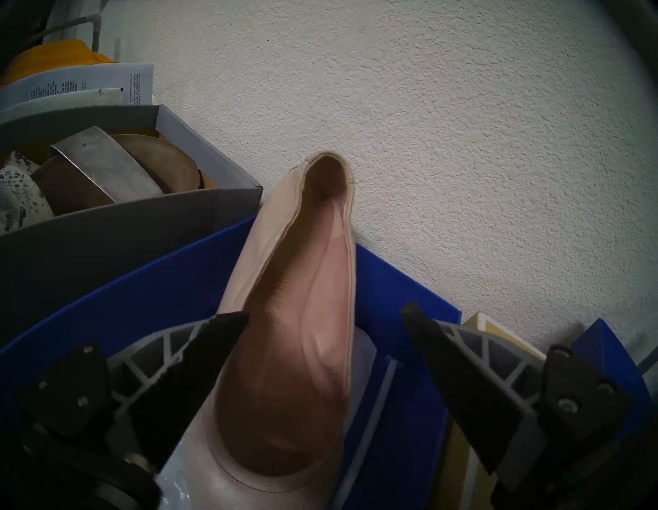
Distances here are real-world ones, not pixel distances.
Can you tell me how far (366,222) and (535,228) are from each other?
14.7cm

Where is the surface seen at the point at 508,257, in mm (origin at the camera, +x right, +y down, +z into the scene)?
(154, 7, 196)

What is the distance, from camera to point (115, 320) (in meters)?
0.110

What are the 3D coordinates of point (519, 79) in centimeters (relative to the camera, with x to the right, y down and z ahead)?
(13.2, -11.6, 13.8)

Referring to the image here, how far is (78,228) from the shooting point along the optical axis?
9.6 cm

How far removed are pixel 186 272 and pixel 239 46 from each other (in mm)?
245

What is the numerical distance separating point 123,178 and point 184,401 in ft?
0.513

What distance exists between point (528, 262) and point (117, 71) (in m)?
0.418

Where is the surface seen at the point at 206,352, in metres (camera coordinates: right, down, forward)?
(-0.041, 0.035, 0.082)

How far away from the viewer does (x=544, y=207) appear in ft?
0.545

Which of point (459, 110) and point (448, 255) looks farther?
point (448, 255)

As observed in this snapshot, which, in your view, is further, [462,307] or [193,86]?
[193,86]

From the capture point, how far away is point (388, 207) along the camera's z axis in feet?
0.769

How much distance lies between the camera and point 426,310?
0.186 metres

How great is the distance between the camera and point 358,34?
178 millimetres

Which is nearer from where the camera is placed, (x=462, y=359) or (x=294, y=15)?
(x=462, y=359)

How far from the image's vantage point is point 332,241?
159mm

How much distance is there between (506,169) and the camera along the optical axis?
0.559ft

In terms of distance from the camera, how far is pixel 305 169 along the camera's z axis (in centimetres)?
13.8

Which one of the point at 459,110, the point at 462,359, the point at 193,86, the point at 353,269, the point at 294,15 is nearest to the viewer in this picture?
the point at 462,359

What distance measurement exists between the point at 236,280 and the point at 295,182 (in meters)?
0.065

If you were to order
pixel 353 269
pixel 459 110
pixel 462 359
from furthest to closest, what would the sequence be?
pixel 459 110 → pixel 353 269 → pixel 462 359

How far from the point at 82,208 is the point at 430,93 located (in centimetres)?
26.2
